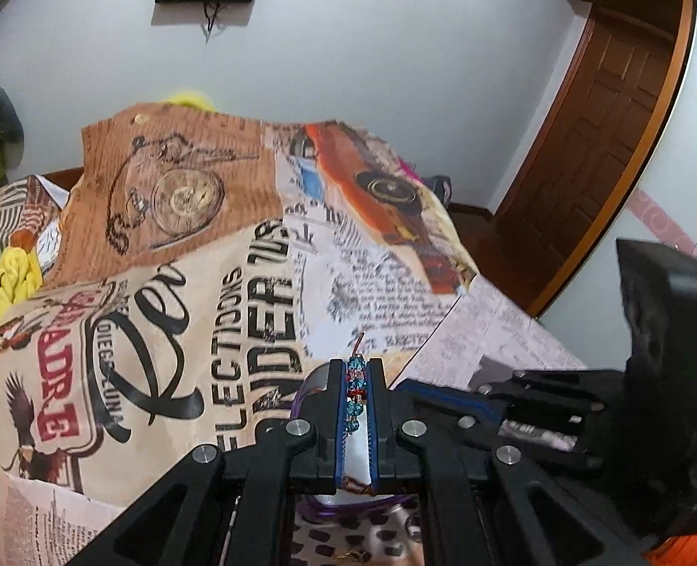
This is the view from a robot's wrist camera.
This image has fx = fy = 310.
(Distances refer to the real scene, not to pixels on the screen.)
Euclidean distance the point at (459, 53) to the point at (543, 156): 93.3 centimetres
Euclidean distance the point at (313, 457) to the point at (220, 422): 13.7 centimetres
Euclidean distance the point at (495, 240) to the point at (412, 474): 220.1 centimetres
